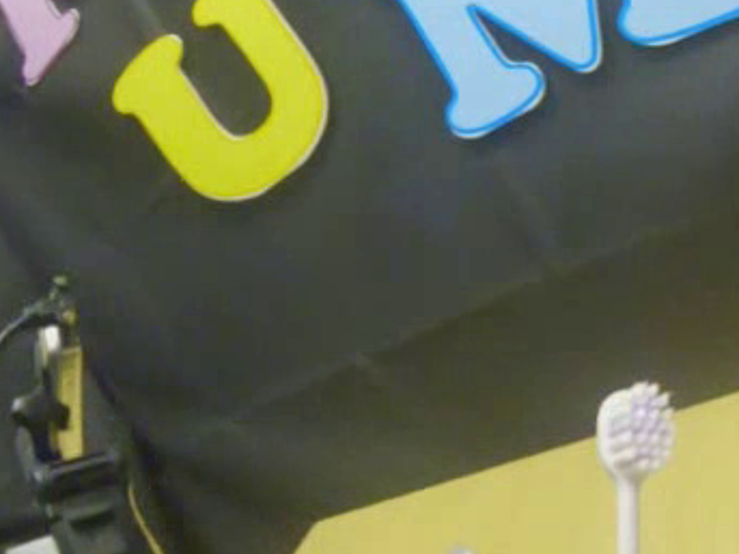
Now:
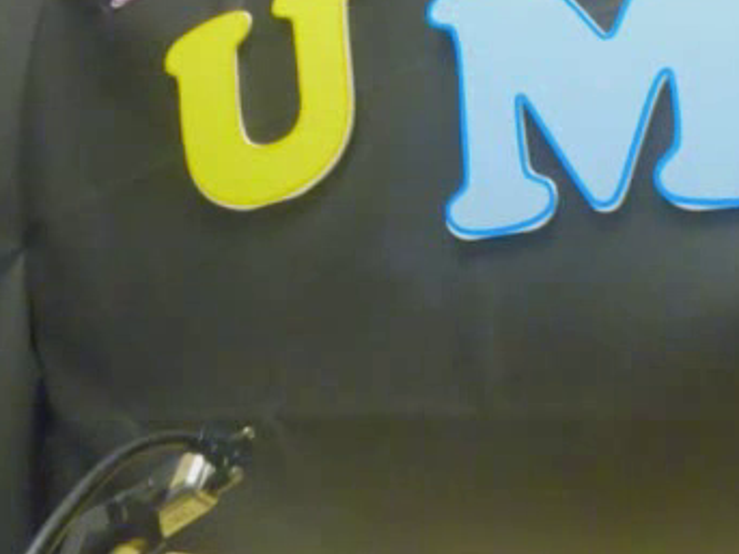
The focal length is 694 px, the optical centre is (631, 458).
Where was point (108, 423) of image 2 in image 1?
[212, 434]
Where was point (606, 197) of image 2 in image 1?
[585, 59]
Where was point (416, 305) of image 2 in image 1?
[453, 207]
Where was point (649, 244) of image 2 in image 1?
[640, 84]
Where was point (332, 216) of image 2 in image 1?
[342, 166]
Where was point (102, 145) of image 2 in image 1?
[88, 198]
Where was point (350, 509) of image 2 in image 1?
[469, 411]
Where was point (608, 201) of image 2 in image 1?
[588, 62]
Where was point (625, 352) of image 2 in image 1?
[660, 184]
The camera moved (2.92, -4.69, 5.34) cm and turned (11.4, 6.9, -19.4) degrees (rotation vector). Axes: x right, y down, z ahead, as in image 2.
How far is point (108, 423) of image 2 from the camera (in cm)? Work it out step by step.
Same point in image 1: (212, 434)
Lens distortion: too large to triangulate
Estimated depth: about 75.9 cm
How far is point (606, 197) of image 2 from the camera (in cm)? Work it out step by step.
Same point in image 1: (585, 59)
Lens distortion: too large to triangulate
Estimated depth: about 50.6 cm
